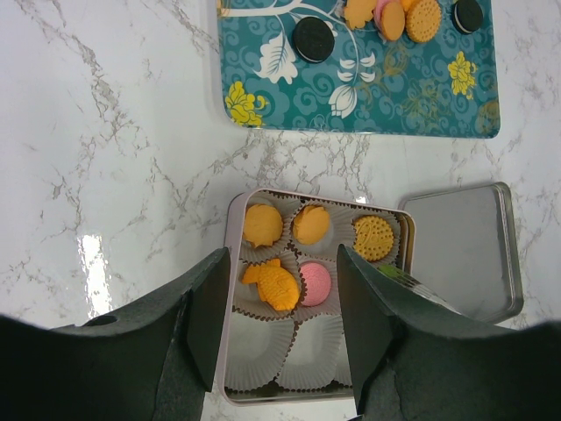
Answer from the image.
If this photo were printed as a transparency, would the lid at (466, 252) appear on the right or left when viewed face-down?
a: left
b: right
a: left
Reading the camera's view from left to right, is the gripper reached after the lid?
a: no
b: yes
a: no
